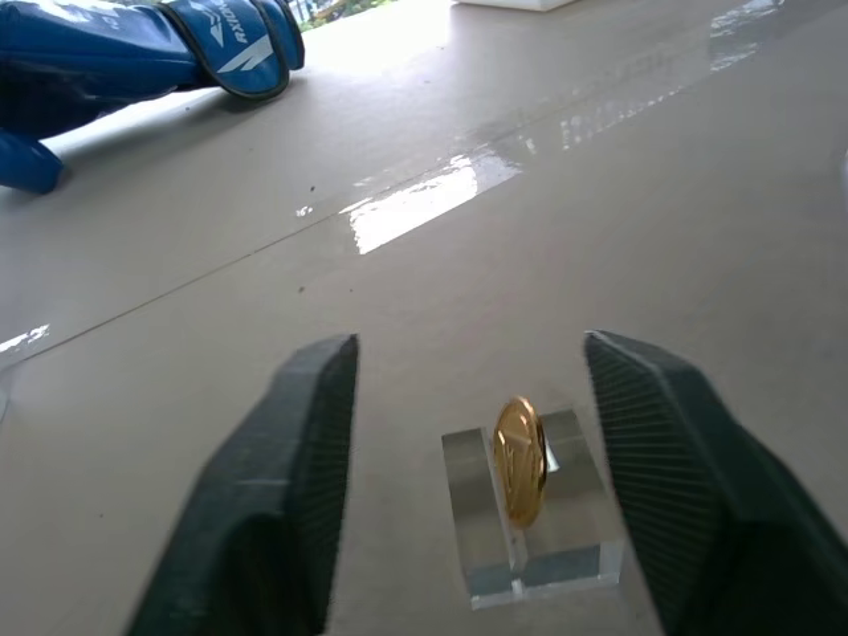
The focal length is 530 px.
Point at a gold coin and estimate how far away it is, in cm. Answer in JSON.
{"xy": [520, 436], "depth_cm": 9.8}
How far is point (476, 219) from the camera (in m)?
0.202
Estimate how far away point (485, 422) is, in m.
0.124
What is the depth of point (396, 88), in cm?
35.5
